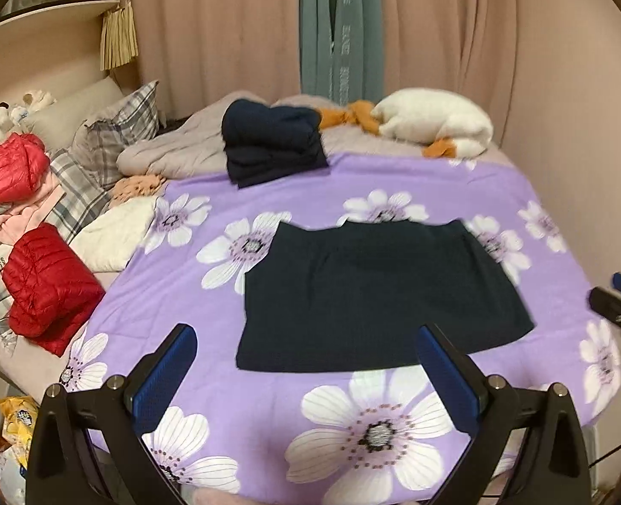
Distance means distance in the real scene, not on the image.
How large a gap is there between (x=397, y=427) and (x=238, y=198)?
2.192ft

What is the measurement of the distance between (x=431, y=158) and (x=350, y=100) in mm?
777

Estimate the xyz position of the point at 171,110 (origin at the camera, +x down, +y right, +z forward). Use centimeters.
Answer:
(-87.9, -86.0, 128.9)

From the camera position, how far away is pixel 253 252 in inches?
22.30

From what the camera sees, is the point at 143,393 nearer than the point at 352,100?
Yes

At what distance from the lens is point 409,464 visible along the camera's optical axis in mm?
251

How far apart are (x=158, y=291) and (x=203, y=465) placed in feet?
1.173

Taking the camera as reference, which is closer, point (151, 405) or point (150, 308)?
point (151, 405)

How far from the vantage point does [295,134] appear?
0.713 meters

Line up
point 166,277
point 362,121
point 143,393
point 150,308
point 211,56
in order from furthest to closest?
point 211,56, point 362,121, point 166,277, point 150,308, point 143,393

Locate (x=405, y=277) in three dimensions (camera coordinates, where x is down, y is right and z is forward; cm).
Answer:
(4.7, 18.1, 47.5)

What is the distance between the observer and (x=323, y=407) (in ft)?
1.070

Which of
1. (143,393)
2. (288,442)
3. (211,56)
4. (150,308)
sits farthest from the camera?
(211,56)

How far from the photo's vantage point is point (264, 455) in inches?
10.73

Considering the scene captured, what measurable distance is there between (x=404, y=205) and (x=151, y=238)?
68.8 cm

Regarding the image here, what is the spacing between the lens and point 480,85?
1061mm

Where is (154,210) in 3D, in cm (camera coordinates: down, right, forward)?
(-11.9, -43.7, 63.8)

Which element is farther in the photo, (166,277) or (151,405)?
(166,277)

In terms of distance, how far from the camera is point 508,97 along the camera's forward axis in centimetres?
104.8

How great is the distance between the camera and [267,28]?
989mm

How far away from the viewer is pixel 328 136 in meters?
0.898

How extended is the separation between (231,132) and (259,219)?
0.333m

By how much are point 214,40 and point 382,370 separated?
1632mm
